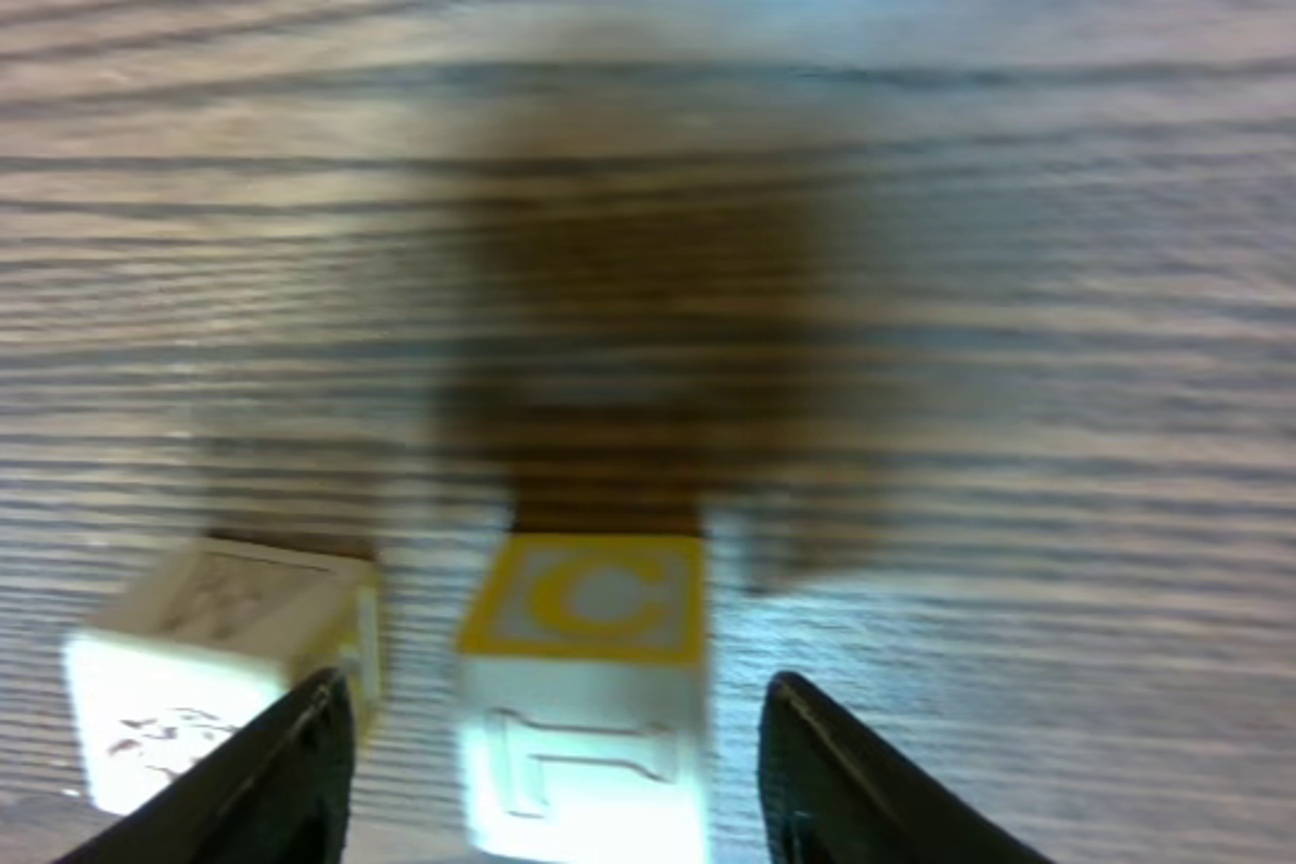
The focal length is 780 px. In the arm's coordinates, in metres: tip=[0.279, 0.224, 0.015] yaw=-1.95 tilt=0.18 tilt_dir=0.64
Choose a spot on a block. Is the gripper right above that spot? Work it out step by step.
Block: at (584, 639)
Where the gripper would land: (550, 714)
Offset right in the picture ≈ 0.004 m
Offset up in the picture ≈ 0.011 m
Picture right, in the arm's axes = (cos(yaw), sin(yaw)) = (cos(-1.95), sin(-1.95)) = (-0.370, -0.929)
Picture up, in the arm's axes = (-sin(yaw), cos(yaw)) = (0.929, -0.370)
Move = offset right × picture right + offset up × picture up = 0.004 × (-0.370, -0.929) + 0.011 × (0.929, -0.370) = (0.009, -0.008) m
Target = tip + move = (0.279, 0.224) + (0.009, -0.008) = (0.288, 0.216) m
Length of the move = √(0.009² + (-0.008)²) = 0.012 m
Lined up (within 0.02 m)? 0.012 < 0.02, so yes
